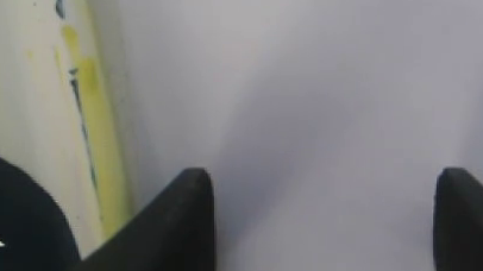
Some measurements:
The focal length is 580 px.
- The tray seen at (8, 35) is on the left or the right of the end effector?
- Left
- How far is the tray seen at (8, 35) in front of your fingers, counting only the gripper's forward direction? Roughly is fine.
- 3 cm
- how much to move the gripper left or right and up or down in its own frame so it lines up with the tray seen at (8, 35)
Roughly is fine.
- Left: 7 cm, then up: 3 cm
